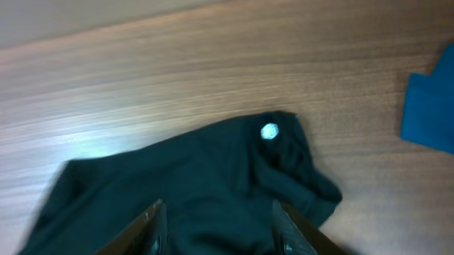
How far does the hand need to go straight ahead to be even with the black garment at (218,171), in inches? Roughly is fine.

About 6in.

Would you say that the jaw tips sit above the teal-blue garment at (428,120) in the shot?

No.

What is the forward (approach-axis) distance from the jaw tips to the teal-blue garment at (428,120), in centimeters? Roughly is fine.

17cm in the pointing direction.

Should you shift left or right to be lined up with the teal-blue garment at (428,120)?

Right, as far as I can tell.

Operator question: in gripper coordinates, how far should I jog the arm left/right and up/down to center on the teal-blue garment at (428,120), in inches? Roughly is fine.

It's 9in to the right and 1in down in the gripper's frame.

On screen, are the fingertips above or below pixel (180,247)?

The fingertips appear above pixel (180,247) in the photo.

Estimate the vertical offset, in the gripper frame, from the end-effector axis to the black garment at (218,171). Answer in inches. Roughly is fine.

The up/down move of the end effector in its own frame that lines it up with the black garment at (218,171) is 4in down.

